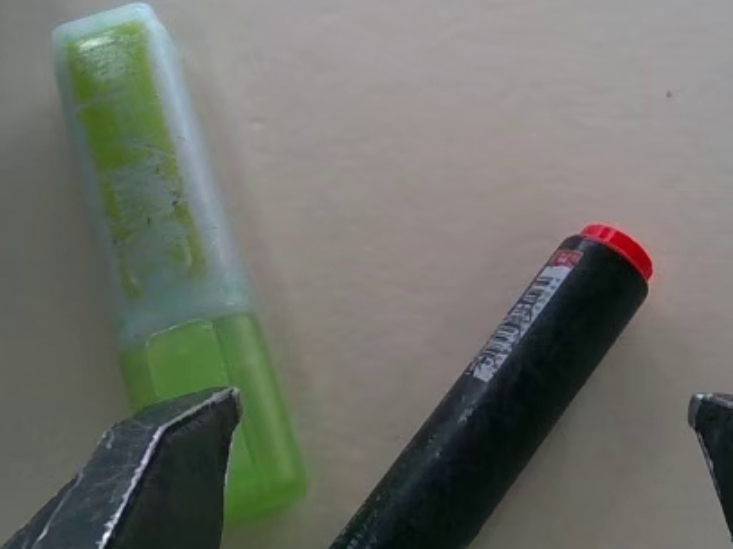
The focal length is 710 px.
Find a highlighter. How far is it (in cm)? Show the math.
Pixel: (179, 254)
Edges: (113, 285), (235, 247)
Span in pixels = √((235 - 113)² + (285 - 247)²) = 128 px
True span ≈ 2.4 cm
Depth = focal length × true span / span in pixels = 710 × 2.4 / 128 = 13.3 cm
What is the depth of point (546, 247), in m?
0.148
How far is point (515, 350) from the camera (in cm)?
12.6
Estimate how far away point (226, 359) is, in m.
0.131
